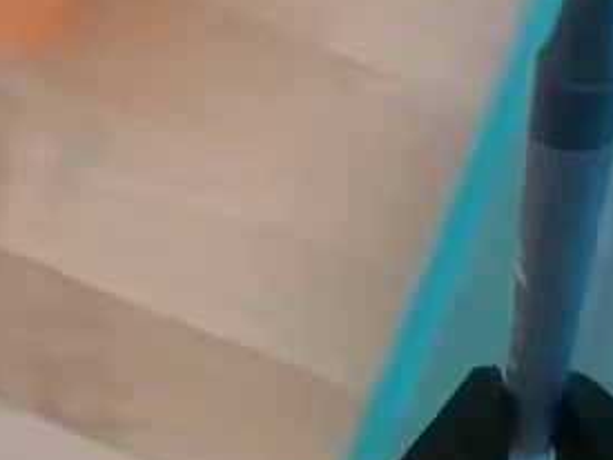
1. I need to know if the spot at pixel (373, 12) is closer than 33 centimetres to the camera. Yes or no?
Yes
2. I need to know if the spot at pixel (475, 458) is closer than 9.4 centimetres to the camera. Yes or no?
Yes
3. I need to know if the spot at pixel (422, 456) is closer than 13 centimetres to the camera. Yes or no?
Yes
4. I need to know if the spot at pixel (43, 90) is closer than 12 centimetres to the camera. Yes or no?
No
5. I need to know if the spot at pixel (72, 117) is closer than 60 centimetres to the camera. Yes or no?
Yes
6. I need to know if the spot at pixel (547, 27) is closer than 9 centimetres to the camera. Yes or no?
No
